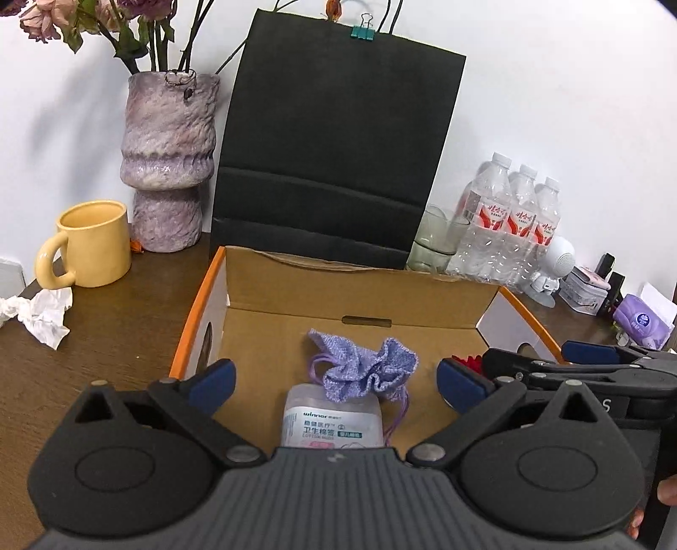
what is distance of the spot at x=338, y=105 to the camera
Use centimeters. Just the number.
31.6
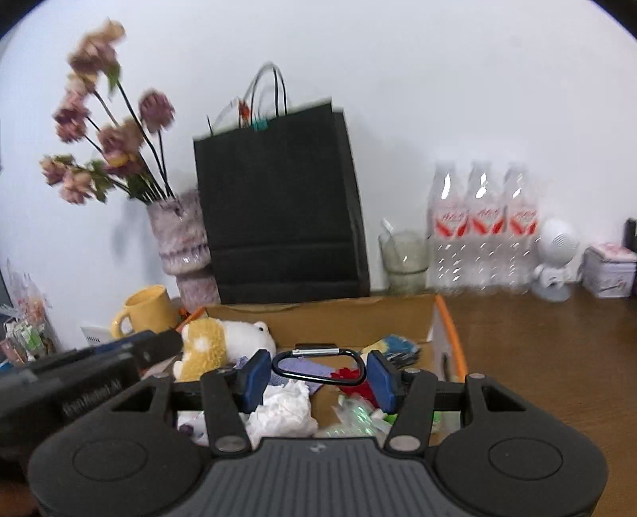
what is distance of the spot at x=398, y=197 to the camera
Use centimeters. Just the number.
48.2
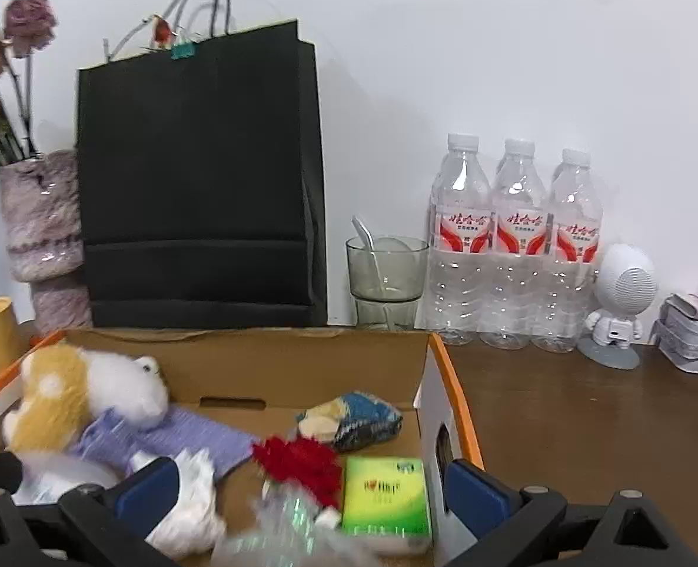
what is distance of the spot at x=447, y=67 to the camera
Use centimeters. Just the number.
43.4
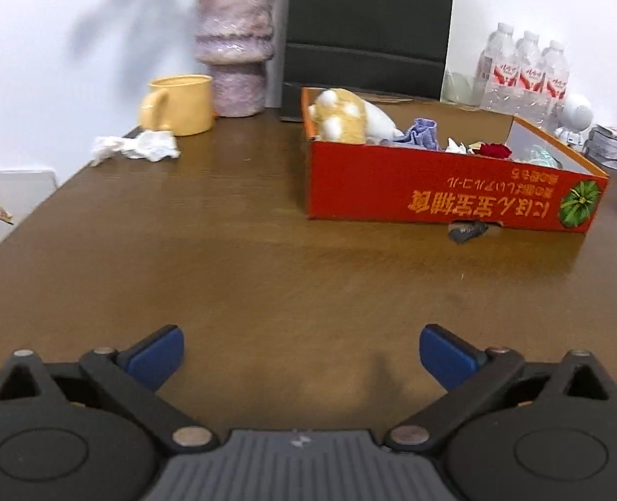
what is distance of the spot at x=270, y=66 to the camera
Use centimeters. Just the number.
61.3
